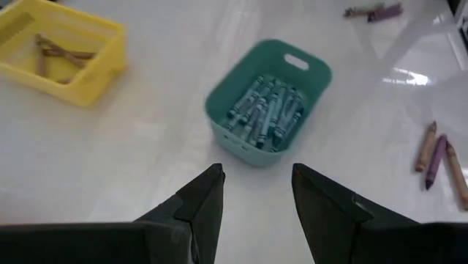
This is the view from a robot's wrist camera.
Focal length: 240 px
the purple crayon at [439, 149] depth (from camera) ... 31 cm
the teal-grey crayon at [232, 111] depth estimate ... 30 cm
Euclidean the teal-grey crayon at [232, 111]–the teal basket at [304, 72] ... 11 cm
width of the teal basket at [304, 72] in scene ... 11 cm
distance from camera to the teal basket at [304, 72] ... 32 cm
